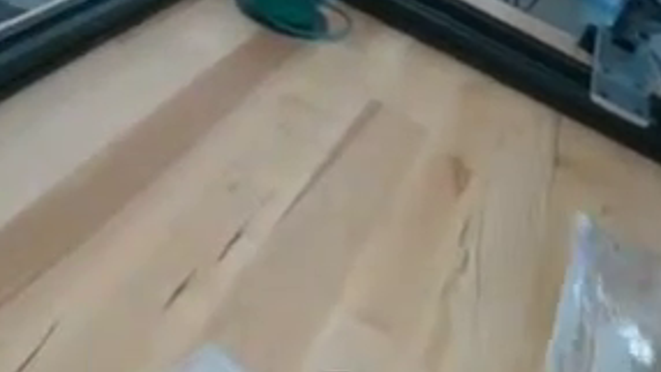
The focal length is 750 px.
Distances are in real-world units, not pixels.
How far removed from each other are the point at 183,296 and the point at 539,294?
0.190 metres

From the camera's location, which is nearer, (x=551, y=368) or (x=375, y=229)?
(x=551, y=368)

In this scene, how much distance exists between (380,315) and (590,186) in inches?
9.35

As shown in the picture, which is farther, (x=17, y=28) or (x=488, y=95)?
(x=488, y=95)

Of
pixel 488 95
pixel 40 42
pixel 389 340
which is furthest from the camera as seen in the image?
pixel 488 95

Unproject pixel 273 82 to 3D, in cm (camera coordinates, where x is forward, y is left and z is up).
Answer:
(47.1, 3.3, 6.2)

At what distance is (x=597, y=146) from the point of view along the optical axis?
55.8cm

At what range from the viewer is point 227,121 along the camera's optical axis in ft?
1.376

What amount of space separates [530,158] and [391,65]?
11.9 cm

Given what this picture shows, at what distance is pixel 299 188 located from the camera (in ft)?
1.288

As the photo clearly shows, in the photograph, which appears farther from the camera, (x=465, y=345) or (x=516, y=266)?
(x=516, y=266)

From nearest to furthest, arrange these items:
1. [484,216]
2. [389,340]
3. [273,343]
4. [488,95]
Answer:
[273,343]
[389,340]
[484,216]
[488,95]

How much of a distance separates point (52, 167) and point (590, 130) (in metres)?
0.402

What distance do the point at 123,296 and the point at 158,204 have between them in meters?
0.061

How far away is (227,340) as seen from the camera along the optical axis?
0.296 meters

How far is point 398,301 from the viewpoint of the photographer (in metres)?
0.347

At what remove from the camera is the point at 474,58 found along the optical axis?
0.589 m

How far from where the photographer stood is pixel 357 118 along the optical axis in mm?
469

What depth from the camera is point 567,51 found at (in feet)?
2.160

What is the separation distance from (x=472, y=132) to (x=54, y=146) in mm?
269

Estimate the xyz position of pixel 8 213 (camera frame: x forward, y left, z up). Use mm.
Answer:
(312, 129, -12)

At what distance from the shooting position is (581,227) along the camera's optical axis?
0.459 meters

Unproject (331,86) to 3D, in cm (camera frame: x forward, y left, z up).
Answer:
(49.1, -0.2, 6.2)
